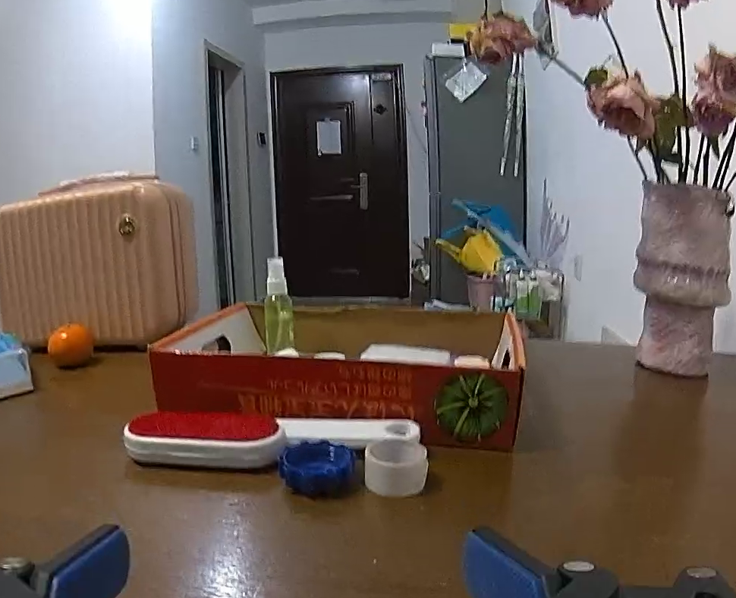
distance camera to the spot at pixel x=679, y=109: 0.58 metres
camera depth of the spot at pixel x=185, y=176: 3.29 metres
camera depth of the spot at pixel x=124, y=204: 0.71 metres
closer to camera (the spot at pixel x=132, y=297 vs the spot at pixel x=258, y=278): the spot at pixel x=132, y=297
point-to-point distance the spot at pixel x=679, y=109–the spot at pixel x=394, y=17: 4.70 metres
measured depth of the spot at pixel x=200, y=25: 3.44 metres
Euclidean distance the spot at pixel x=132, y=297 to the spot at pixel x=258, y=278: 4.07 metres
